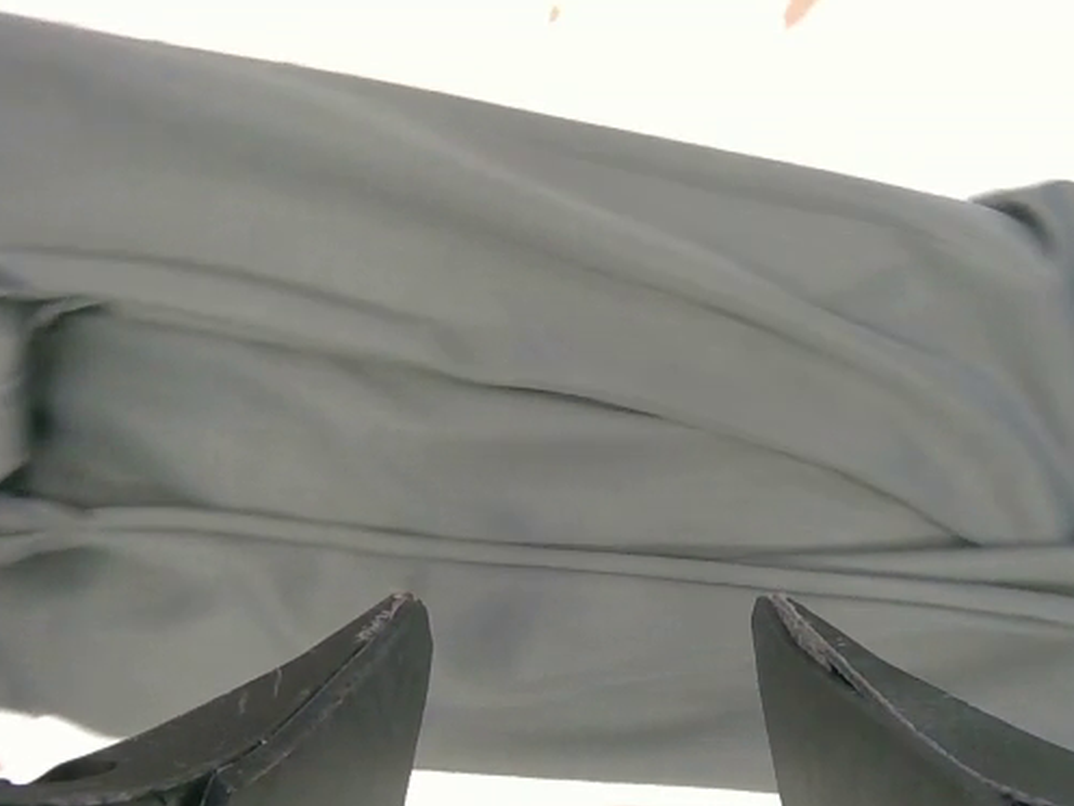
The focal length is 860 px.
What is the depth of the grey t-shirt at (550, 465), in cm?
27.3
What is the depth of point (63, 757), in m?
0.297
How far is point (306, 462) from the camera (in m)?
0.268
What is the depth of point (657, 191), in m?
0.257
